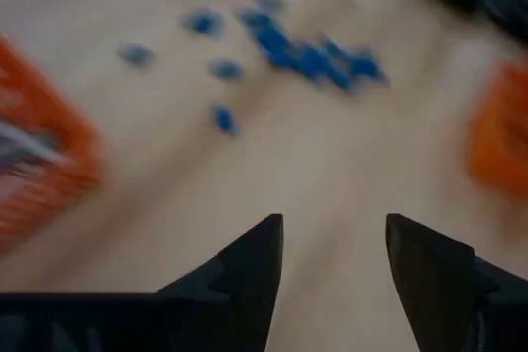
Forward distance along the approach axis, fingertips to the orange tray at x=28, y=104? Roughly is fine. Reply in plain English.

The remaining forward travel before the fingers are even with the orange tray at x=28, y=104 is 5 in.

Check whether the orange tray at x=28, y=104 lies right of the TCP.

No.

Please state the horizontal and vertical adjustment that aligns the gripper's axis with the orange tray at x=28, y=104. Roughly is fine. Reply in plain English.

The alignment correction needed for the orange tray at x=28, y=104 in gripper coordinates is 9 in left and 1 in up.

